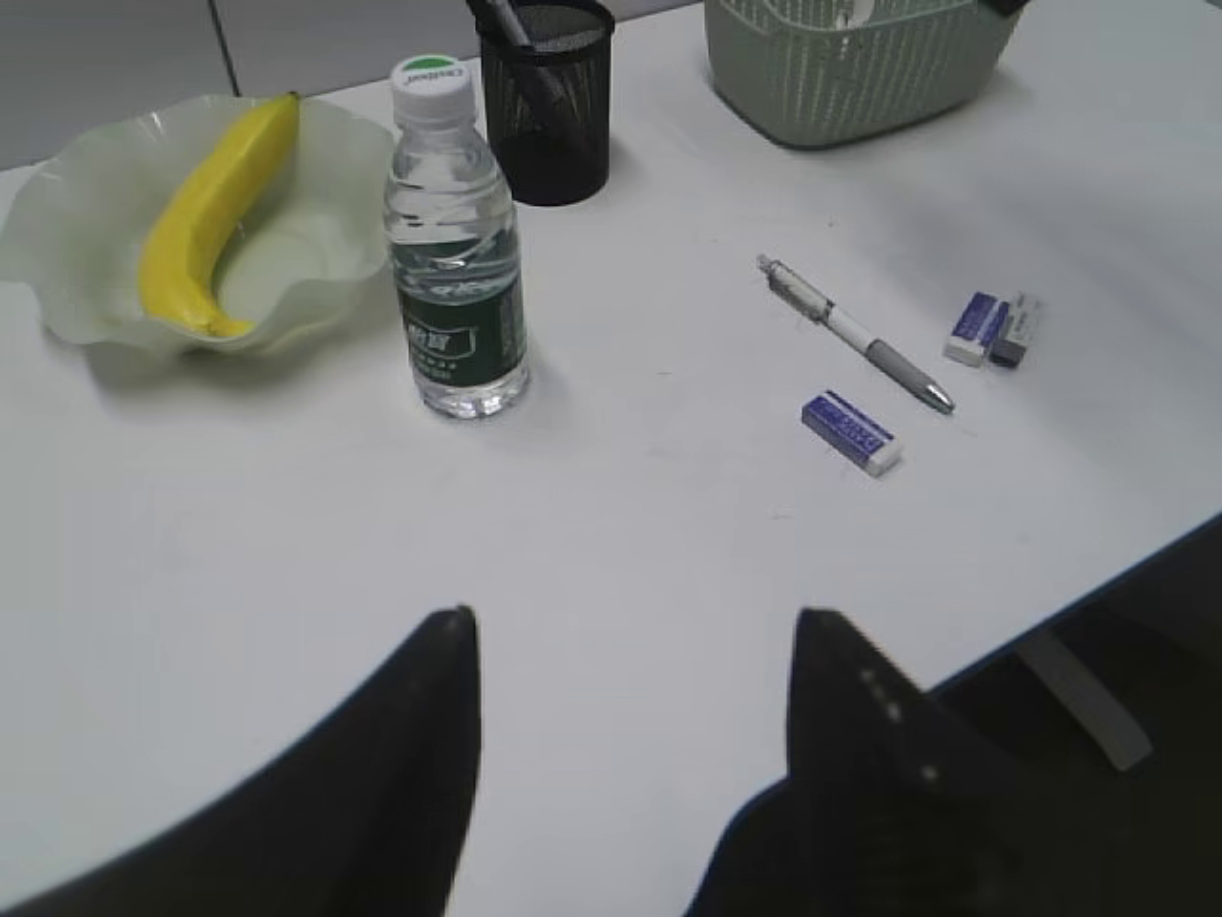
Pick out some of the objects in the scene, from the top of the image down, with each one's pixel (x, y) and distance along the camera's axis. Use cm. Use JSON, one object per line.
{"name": "green plastic basket", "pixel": [804, 73], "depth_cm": 59.4}
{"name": "black mesh pen holder", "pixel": [547, 106], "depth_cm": 55.0}
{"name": "water bottle", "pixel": [449, 213], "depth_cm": 39.2}
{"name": "yellow banana", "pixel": [180, 253], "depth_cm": 50.5}
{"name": "pale green bowl", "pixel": [300, 258], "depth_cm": 55.8}
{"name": "silver pen", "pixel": [810, 302], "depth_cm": 53.5}
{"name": "blue and white eraser", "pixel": [982, 319], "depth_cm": 51.5}
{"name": "blue and white eraser", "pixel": [1014, 339], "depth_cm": 50.6}
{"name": "blue and white eraser", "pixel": [829, 415], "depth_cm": 46.7}

